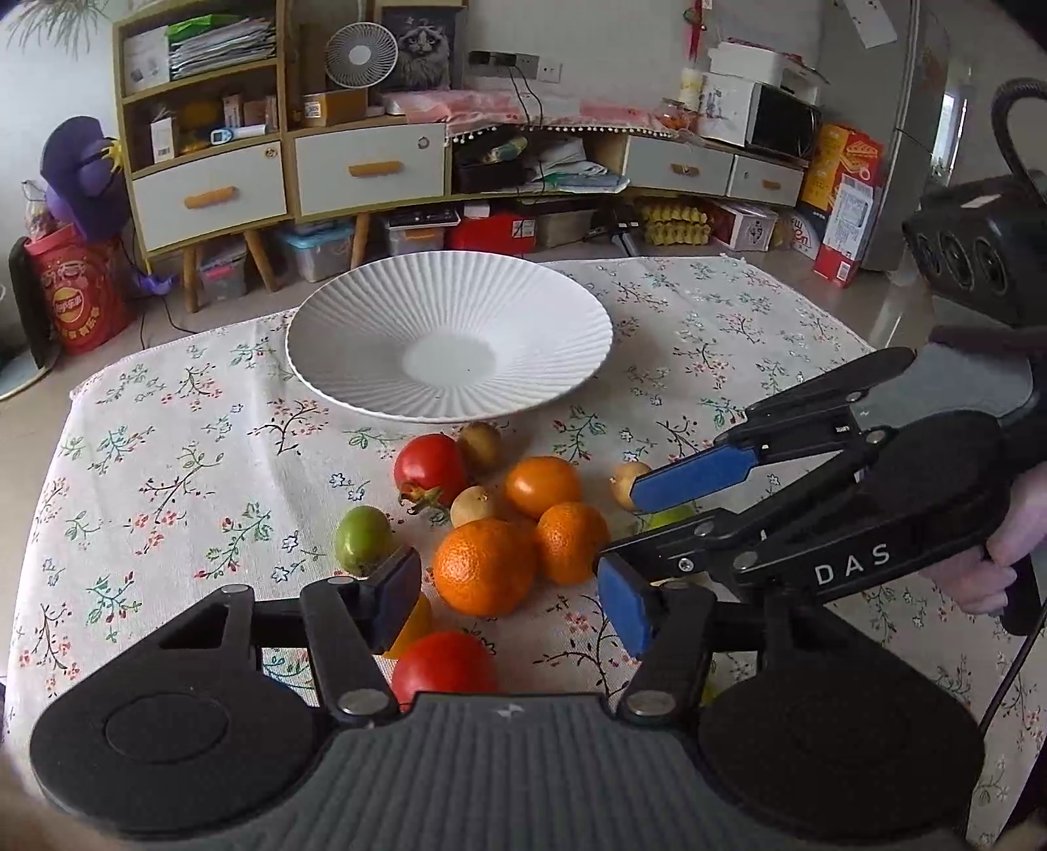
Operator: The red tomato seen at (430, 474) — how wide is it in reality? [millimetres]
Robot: 35 mm
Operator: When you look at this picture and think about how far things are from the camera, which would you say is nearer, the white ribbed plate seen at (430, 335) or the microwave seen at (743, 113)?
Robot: the white ribbed plate
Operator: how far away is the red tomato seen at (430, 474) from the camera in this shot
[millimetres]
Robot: 231 mm
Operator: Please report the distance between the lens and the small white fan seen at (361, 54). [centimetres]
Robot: 84.9 cm
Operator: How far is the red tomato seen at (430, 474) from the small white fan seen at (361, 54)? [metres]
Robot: 1.186 m
